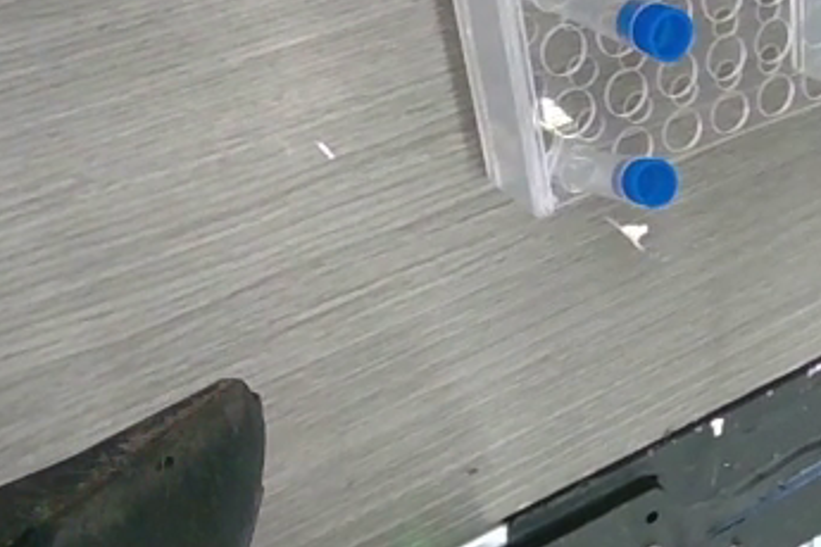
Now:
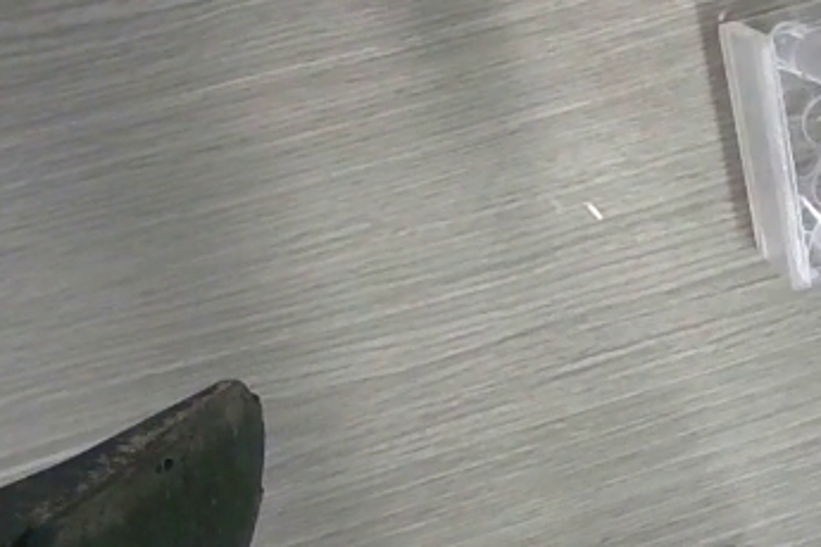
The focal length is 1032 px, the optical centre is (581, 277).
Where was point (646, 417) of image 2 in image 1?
[387, 355]
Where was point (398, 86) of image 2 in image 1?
[98, 22]
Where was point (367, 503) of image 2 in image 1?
hidden
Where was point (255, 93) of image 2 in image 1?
out of view
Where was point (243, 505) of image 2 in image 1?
on the gripper
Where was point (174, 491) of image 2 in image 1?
on the gripper
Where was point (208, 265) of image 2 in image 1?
out of view
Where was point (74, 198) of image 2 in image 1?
out of view
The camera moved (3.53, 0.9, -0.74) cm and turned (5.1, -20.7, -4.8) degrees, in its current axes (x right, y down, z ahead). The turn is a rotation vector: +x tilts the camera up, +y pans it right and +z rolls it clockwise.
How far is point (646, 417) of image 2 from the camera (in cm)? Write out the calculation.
Match in image 1: (387, 355)
Lens distortion: small
Without the rotation = (387, 355) rotated by (-5.1, 20.7, 4.8) degrees = (754, 448)
Parallax in x = 754 − 646 = 108 px
Pixels from centre = 754 − 581 = 173 px
Depth = (focal length × move right − pixels from centre × move ahead) / parallax = (1032 × 3.53 − 173 × (-0.74)) / 108 = (3642.96 − (-128.02)) / 108 = 3770.98 / 108 = 34.9 cm
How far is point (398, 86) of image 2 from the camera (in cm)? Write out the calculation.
Match in image 1: (98, 22)
Lens distortion: small
Without the rotation = (98, 22) rotated by (-5.1, 20.7, 4.8) degrees = (523, 116)
Parallax in x = 523 − 398 = 125 px
Pixels from centre = 523 − 581 = -58 px
Depth = (focal length × move right − pixels from centre × move ahead) / parallax = (1032 × 3.53 − (-58) × (-0.74)) / 125 = (3642.96 − 42.92) / 125 = 3600.04 / 125 = 28.8 cm
